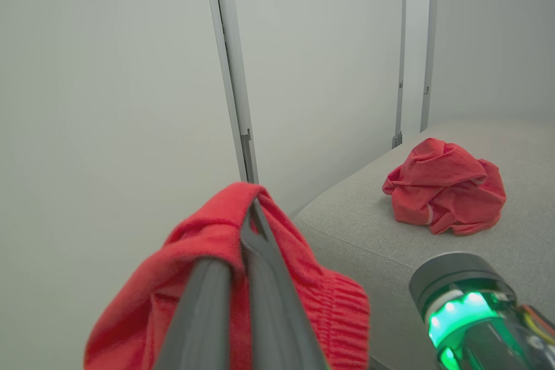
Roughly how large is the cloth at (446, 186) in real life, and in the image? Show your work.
Physical span ≈ 14.4 cm
Edges: (430, 230), (461, 147)
Apparent span = √((461 - 430)² + (230 - 147)²) = 89 px
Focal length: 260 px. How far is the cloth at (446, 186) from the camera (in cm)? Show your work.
Depth = focal length · physical span / apparent span = 260 · 14.4 / 89 = 42.1 cm
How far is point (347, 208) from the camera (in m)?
0.564
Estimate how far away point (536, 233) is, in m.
0.381
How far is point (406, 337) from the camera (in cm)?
41.3
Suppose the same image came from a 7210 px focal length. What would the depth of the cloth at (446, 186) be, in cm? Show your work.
Depth = focal length · physical span / apparent span = 7210 · 14.4 / 89 = 1166.6 cm
